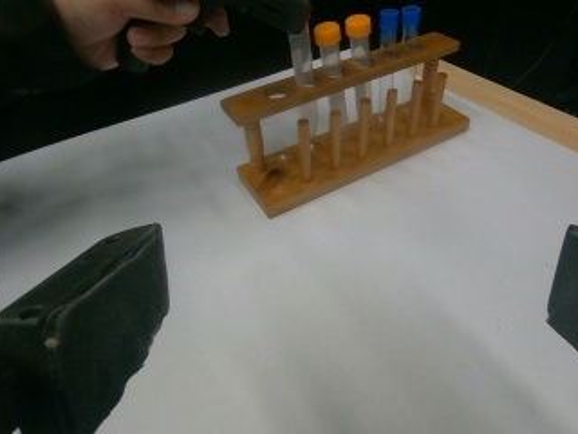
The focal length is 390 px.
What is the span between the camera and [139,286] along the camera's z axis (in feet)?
0.25

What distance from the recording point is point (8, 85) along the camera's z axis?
29.2 centimetres

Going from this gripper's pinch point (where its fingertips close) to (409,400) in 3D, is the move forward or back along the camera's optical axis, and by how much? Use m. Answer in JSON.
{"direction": "forward", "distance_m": 0.111}

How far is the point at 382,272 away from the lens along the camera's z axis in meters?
0.29

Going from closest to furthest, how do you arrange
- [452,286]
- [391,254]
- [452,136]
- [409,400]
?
[409,400] → [452,286] → [391,254] → [452,136]

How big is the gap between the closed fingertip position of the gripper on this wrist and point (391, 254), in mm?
201

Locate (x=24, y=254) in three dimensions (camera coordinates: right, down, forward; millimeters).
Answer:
(-217, 31, 339)

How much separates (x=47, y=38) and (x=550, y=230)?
15.60 inches

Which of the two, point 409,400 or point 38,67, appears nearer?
point 409,400

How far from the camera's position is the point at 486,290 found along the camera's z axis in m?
0.27

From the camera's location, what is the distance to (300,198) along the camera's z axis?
34.5cm

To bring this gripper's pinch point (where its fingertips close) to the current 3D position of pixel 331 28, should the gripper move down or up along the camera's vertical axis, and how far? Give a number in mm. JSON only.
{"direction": "up", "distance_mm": 158}

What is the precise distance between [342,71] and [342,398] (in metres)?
0.26

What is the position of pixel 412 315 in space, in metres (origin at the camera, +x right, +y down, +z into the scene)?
(0.084, 0.067, 0.261)

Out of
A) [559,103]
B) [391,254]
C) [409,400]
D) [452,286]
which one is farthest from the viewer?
[559,103]

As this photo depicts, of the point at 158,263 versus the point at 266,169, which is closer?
the point at 158,263

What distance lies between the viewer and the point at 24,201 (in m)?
0.39

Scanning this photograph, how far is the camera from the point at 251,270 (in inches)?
11.95

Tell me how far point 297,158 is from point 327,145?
0.04 m

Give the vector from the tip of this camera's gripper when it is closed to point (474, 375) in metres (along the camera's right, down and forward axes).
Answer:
(0.095, 0.089, 0.117)

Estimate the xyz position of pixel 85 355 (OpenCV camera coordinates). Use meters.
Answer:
(-0.032, 0.022, 0.064)

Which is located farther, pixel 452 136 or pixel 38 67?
pixel 452 136

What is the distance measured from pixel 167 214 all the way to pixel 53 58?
14.3 centimetres

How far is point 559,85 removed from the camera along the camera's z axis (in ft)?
4.42

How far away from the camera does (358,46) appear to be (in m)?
0.33

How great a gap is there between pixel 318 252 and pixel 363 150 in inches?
4.34

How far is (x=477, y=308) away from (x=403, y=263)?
0.199 feet
